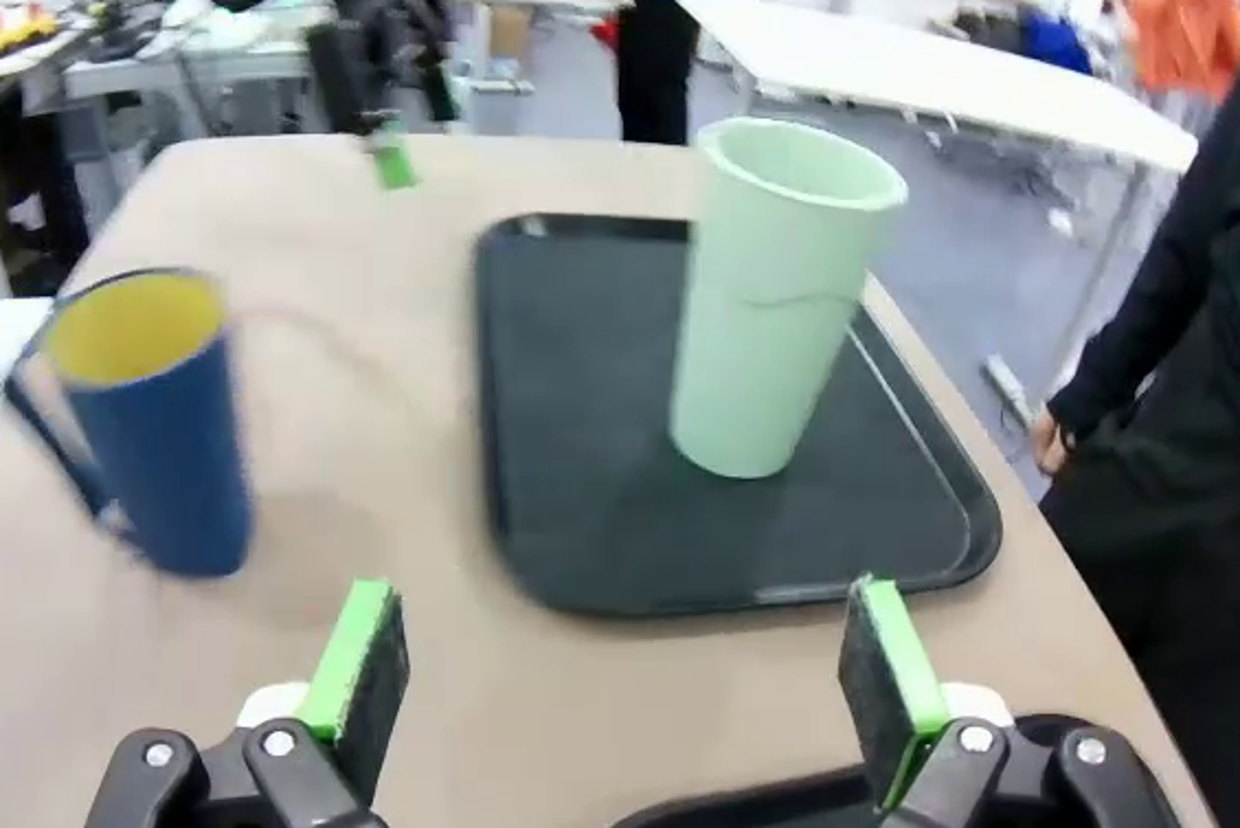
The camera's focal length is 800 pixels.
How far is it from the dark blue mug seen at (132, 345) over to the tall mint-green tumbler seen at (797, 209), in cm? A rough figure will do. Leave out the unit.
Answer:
27
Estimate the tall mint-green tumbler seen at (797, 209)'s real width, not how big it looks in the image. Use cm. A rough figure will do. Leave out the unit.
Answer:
8
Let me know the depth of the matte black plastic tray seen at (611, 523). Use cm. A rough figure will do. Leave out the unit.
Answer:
36
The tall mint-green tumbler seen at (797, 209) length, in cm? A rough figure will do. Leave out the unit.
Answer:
17
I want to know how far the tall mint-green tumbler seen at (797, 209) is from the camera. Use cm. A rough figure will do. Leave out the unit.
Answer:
29
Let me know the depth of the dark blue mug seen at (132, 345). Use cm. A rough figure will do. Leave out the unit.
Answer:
28
